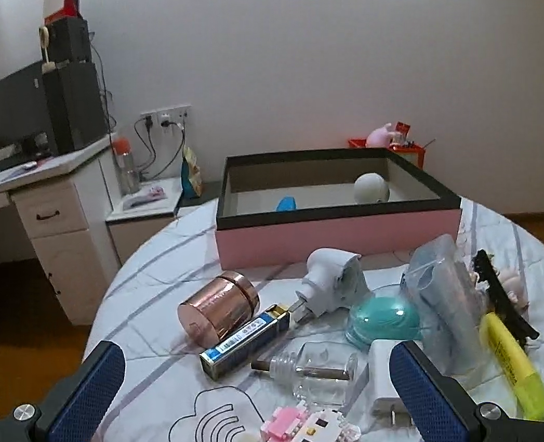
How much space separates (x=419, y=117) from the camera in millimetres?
1498

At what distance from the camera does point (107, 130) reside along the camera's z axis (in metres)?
1.314

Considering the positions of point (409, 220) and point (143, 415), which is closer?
point (143, 415)

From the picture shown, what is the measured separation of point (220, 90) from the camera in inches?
53.84

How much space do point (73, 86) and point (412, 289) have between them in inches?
52.62

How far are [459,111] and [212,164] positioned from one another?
1372mm

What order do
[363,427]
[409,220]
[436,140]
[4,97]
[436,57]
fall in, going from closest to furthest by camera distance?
[363,427]
[409,220]
[4,97]
[436,57]
[436,140]

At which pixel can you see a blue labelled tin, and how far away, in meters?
[247, 340], 0.218 meters

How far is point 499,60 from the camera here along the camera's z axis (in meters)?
1.360

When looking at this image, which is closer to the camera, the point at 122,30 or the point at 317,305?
the point at 317,305

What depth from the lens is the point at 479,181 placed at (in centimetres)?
168.5

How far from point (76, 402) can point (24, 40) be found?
1.888 meters

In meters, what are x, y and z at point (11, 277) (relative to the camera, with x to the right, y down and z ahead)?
(-1.720, 0.329, 1.574)

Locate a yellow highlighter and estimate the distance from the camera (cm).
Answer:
(514, 367), 16.5 cm

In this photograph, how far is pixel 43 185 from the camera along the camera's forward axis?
91.5 centimetres

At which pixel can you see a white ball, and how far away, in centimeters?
(370, 187), 34.6 centimeters

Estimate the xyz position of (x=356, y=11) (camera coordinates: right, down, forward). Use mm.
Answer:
(408, -1001, 1250)

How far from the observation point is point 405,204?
1.045ft

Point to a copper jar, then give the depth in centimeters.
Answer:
[218,311], 22.4 centimeters

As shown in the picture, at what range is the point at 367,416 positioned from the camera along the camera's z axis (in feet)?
0.548

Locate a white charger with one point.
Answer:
(383, 379)

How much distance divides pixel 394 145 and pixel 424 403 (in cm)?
148.8

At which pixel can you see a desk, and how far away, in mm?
(2, 190), 884 mm
